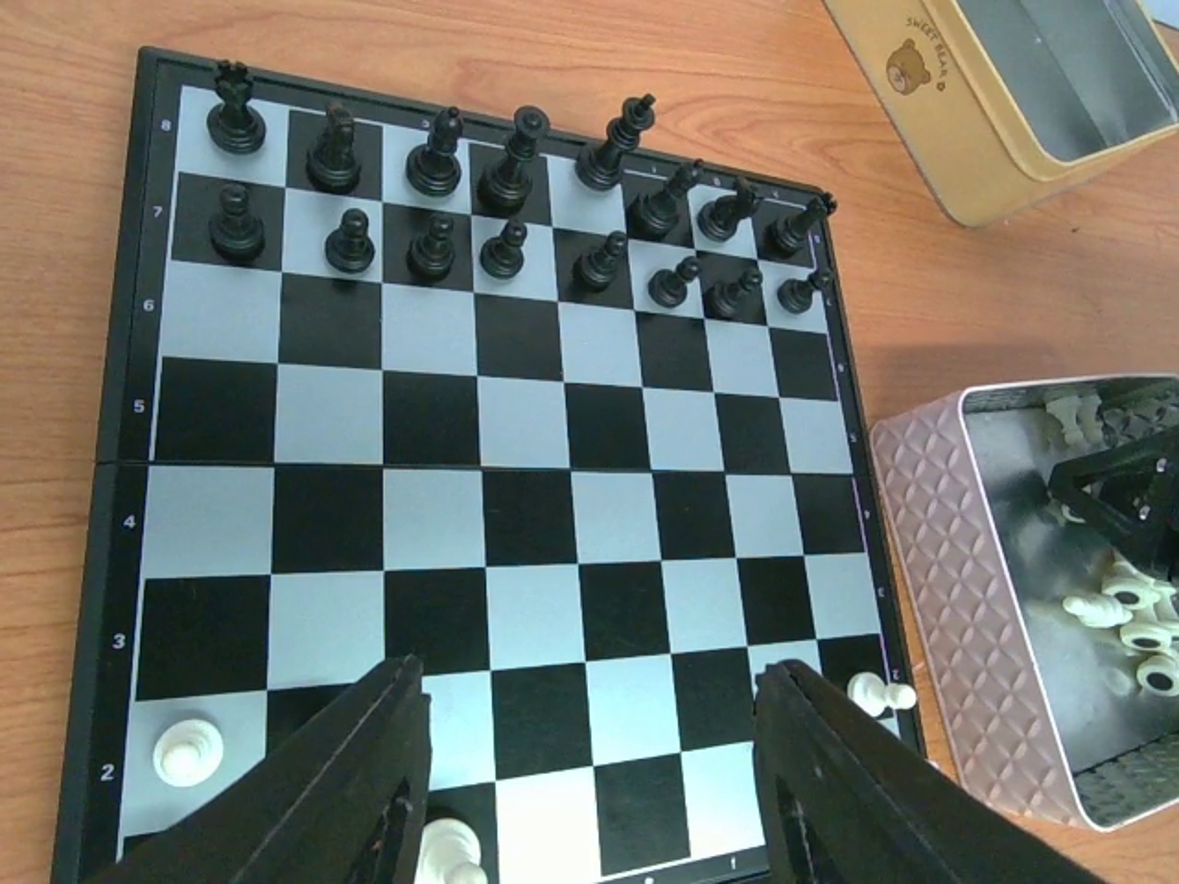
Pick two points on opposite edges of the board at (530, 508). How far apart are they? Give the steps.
True span ~ 27.7 cm
Endpoints: (97, 464), (883, 545)
Apparent span = sqrt((883 - 97)**2 + (545 - 464)**2) = 790 px
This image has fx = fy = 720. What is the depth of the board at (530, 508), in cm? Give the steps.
Distance from the camera = focal length * true span / apparent span = 720 * 27.7 / 790 = 25.2 cm
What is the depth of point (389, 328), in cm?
23.9
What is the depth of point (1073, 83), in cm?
48.1
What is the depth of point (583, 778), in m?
0.22
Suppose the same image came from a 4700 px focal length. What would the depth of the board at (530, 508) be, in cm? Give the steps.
Distance from the camera = focal length * true span / apparent span = 4700 * 27.7 / 790 = 164.8 cm
